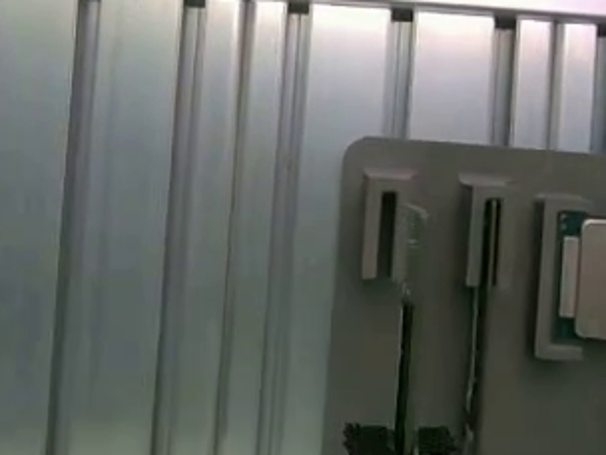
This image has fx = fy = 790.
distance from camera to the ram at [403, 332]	29.3 centimeters.
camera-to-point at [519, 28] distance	29.1 centimeters.
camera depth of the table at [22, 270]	30.4 centimeters.
